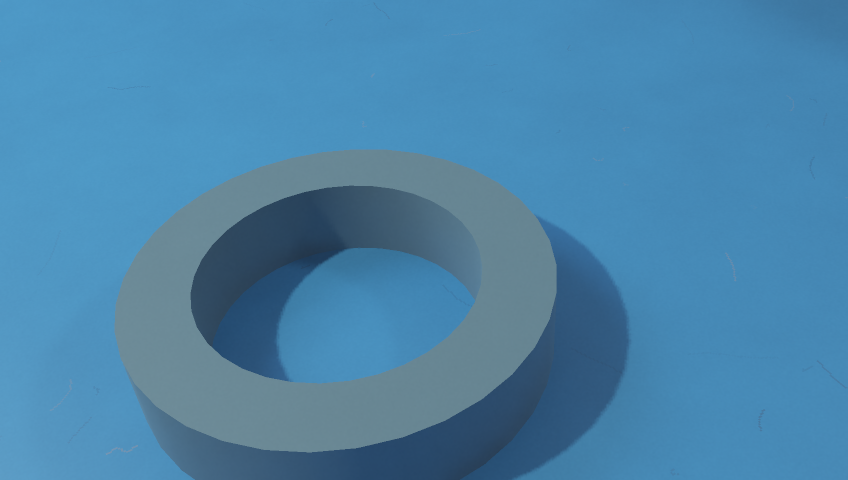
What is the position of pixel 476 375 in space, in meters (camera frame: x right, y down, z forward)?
(0.012, 0.031, 0.200)

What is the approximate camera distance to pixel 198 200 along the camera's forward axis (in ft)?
0.847

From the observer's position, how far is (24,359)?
9.69 inches

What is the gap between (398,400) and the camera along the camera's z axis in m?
0.196

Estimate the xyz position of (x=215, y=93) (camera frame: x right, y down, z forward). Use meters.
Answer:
(-0.084, -0.059, 0.354)

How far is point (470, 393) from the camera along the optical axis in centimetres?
19.6

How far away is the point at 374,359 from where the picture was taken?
23.8 centimetres

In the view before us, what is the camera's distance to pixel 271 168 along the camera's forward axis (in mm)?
268

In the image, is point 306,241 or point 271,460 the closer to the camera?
point 271,460

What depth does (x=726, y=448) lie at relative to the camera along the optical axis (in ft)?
0.686

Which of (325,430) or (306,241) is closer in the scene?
(325,430)

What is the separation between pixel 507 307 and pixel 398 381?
35 mm

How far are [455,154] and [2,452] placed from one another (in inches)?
6.67

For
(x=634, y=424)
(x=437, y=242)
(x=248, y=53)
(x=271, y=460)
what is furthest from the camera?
(x=248, y=53)

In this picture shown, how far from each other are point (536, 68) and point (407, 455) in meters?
0.205

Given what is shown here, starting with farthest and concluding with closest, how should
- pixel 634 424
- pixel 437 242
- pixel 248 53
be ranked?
pixel 248 53 → pixel 437 242 → pixel 634 424

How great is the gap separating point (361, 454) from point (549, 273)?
6.9 cm

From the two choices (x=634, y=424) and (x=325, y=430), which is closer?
(x=325, y=430)

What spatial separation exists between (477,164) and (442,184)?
2.01 inches

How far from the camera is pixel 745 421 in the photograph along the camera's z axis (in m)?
0.215

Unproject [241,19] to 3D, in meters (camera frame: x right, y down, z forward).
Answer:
(-0.084, -0.102, 0.406)

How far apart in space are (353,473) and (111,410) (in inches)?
3.02

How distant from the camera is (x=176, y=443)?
20.5cm
